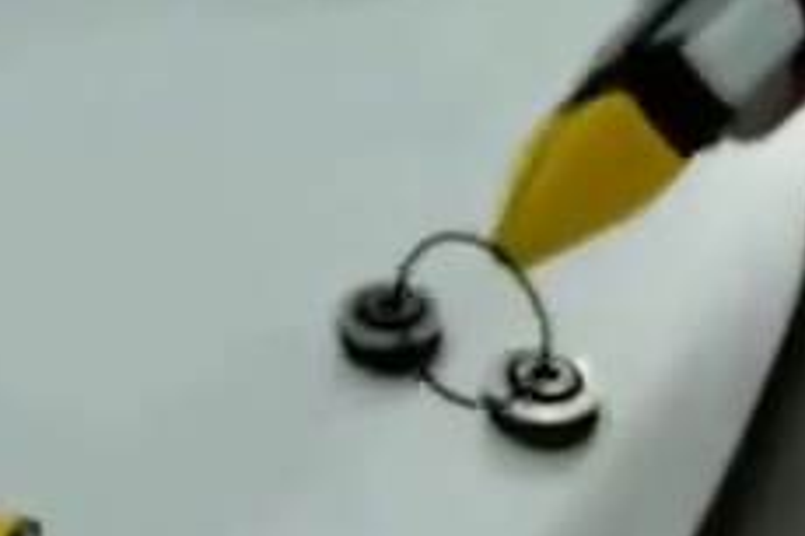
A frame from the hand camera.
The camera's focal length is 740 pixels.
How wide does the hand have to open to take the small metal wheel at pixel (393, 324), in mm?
42 mm
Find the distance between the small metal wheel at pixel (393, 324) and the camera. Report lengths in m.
0.291 m
